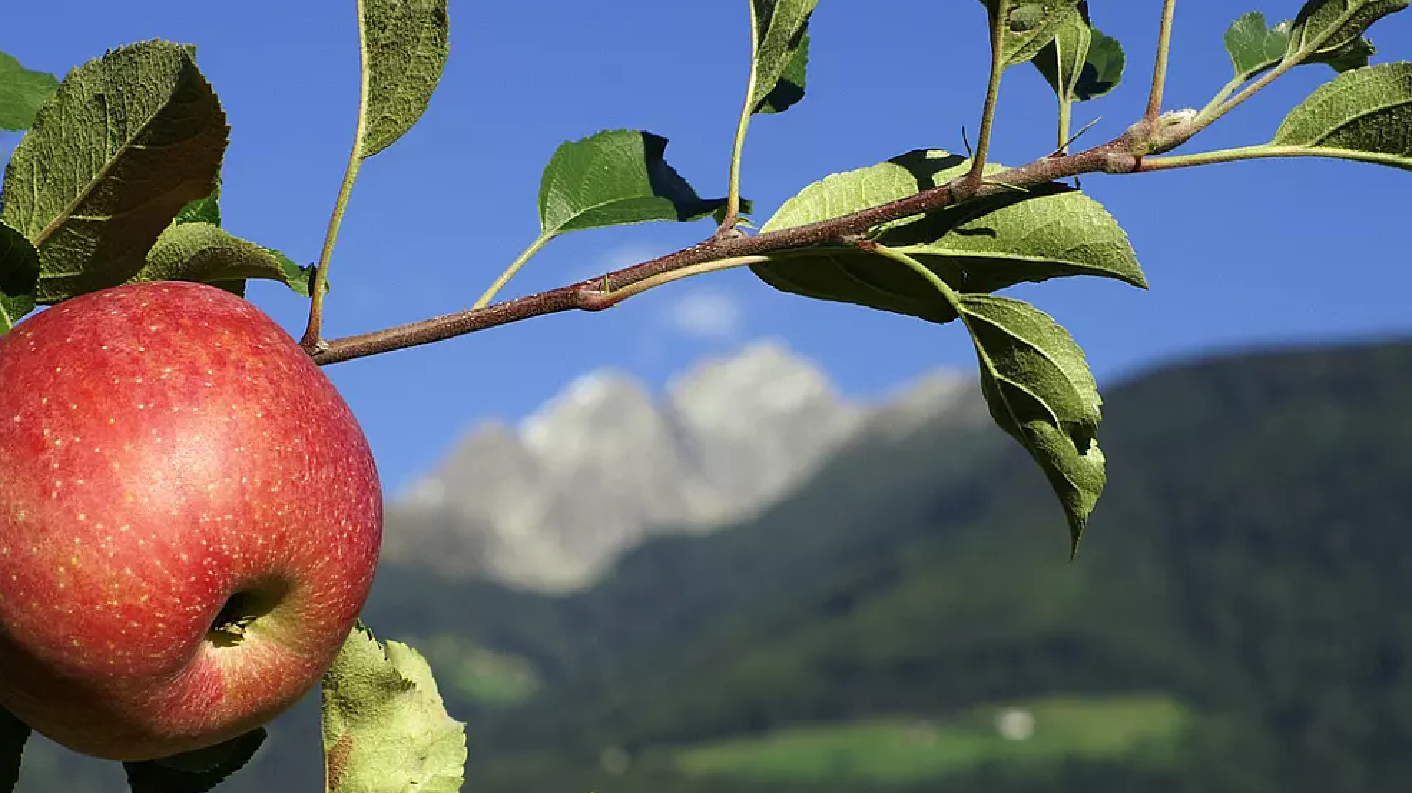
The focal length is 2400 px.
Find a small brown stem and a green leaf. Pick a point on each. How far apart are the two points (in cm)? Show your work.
Small brown stem: pixel (732, 255), depth ≈ 40.6 cm
Green leaf: pixel (945, 239), depth ≈ 40.7 cm
Offset across the image ≈ 3.6 cm
Depth offset = 40.7 - 40.6 = 0.1 cm
Distance = sqrt(offset across the image^2 + depth offset^2) = sqrt(3.6^2 + 0.1^2) = 3.6 cm
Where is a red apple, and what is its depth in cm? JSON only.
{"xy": [148, 520], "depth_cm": 37.4}
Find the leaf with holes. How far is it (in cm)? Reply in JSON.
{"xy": [387, 762], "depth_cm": 43.9}
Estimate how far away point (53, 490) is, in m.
0.37
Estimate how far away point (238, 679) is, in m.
0.39
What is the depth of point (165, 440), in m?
0.38
